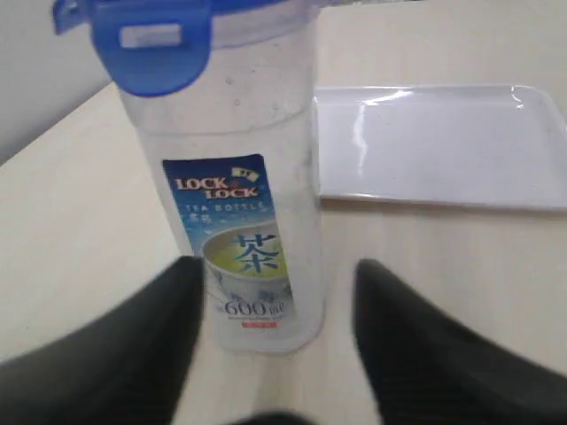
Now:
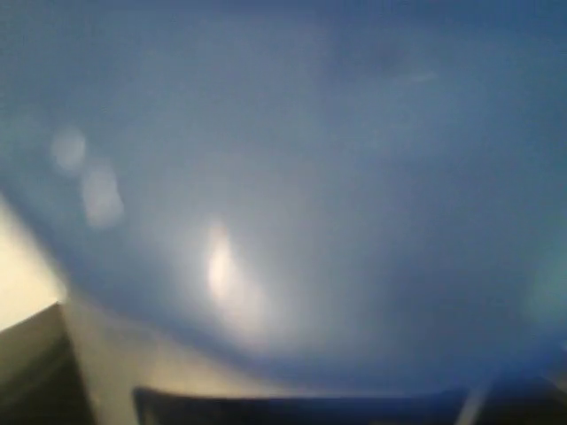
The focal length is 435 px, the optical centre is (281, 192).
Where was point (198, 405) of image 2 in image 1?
on the gripper
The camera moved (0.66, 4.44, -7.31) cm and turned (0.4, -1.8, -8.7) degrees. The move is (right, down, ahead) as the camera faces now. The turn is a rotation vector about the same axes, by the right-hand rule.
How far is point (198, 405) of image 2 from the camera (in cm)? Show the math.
Match in image 1: it moves with the camera, so can't triangulate
Depth: about 5.1 cm
